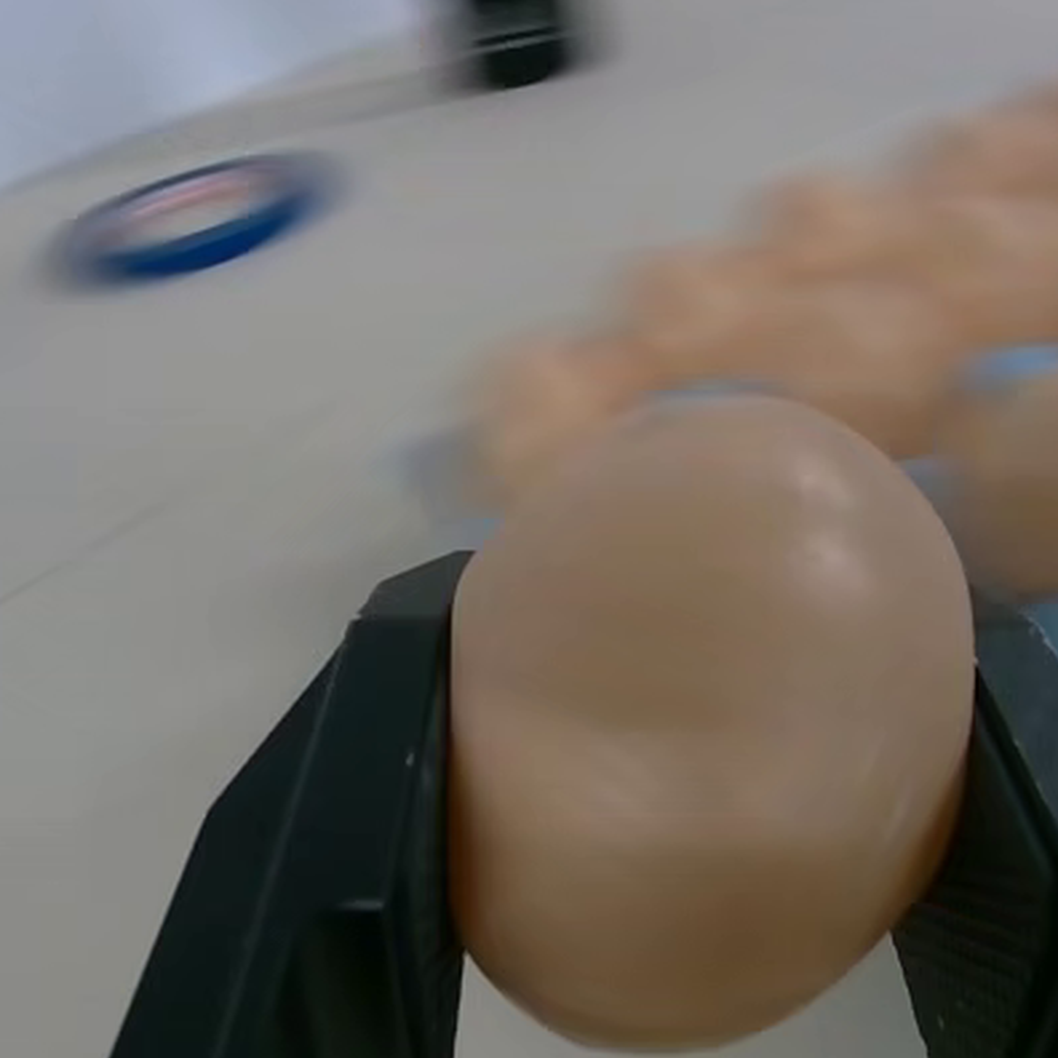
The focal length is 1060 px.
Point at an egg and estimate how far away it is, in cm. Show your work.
Position in the image: (712, 679)
Edges: (452, 722), (968, 722)
Apparent size = 968 - 452 = 516 px
Physical size ~ 3.3 cm
Distance = focal length * physical size / apparent size = 1060 * 3.3 / 516 = 6.8 cm
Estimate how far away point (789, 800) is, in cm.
6.3
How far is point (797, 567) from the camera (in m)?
0.066
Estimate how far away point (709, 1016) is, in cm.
6.5
